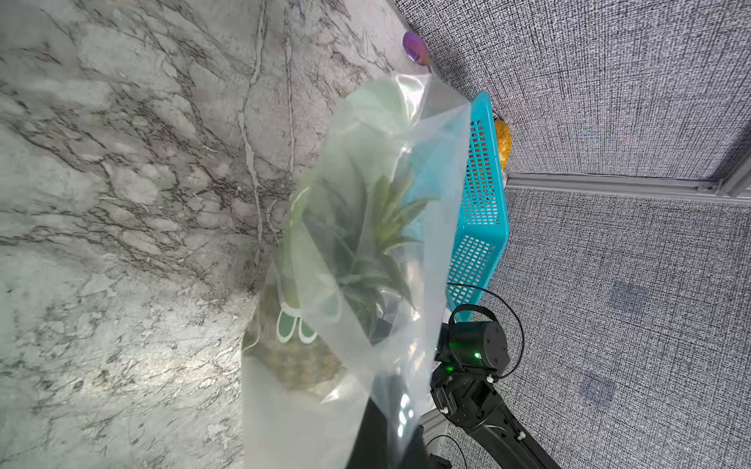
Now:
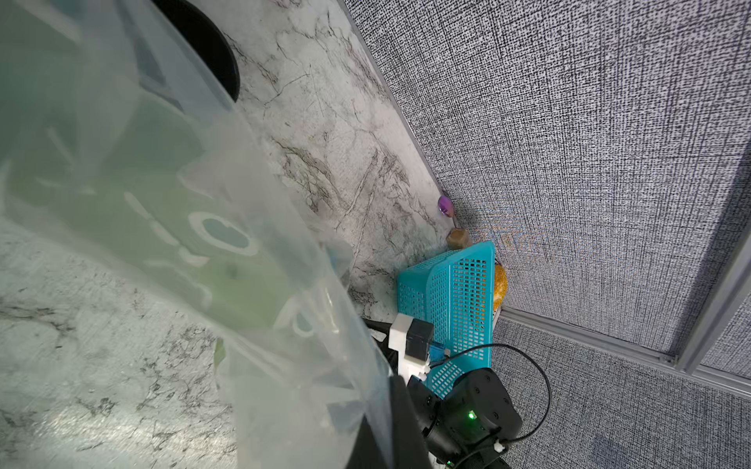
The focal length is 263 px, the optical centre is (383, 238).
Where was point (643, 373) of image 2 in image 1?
[674, 209]
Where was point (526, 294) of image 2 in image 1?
[536, 151]
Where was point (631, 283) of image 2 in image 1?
[681, 95]
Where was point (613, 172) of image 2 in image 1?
out of view
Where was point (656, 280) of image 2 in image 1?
[723, 79]
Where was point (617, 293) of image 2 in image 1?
[658, 117]
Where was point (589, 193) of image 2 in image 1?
out of view
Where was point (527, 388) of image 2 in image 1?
[540, 253]
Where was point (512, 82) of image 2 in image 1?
out of view
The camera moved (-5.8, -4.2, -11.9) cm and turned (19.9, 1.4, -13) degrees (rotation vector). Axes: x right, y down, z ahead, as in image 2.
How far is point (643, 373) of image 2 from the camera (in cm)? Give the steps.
Same point in image 1: (674, 209)
Lens distortion: small, but non-square pixels can throw off triangulation
Depth by eye ≈ 75.0 cm
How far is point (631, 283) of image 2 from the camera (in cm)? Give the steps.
Same point in image 1: (681, 95)
Lens distortion: small, but non-square pixels can throw off triangulation
Depth by eye ≈ 59.7 cm
